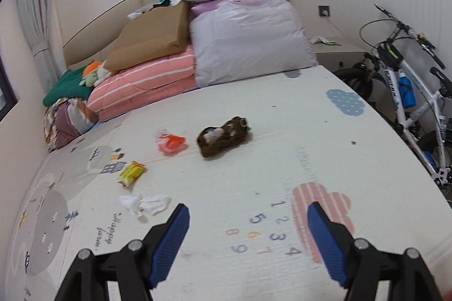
Width-wise, the orange-pink wrapper @ <171, 143> comes in at 5.3 centimeters.
Relative to the camera, the play mat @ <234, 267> sits at a depth of 27.1 centimeters.
